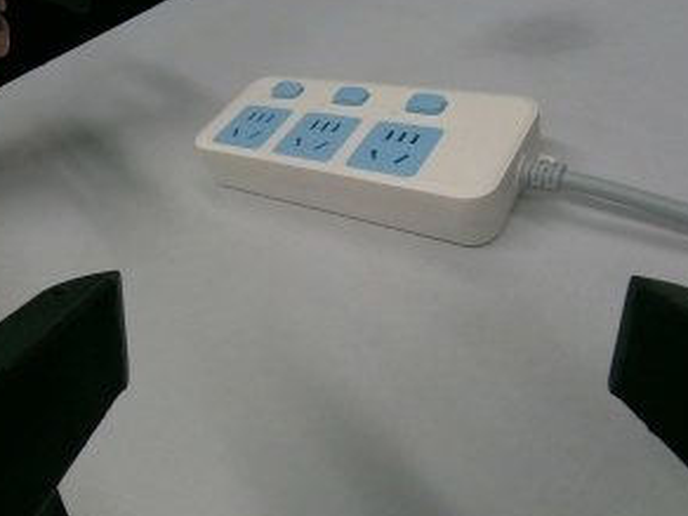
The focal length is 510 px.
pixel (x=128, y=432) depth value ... 19.5 centimetres
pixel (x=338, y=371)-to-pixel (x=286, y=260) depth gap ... 4.3 centimetres
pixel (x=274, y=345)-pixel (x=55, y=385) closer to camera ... Pixel (x=55, y=385)
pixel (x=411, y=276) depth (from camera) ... 21.2 centimetres
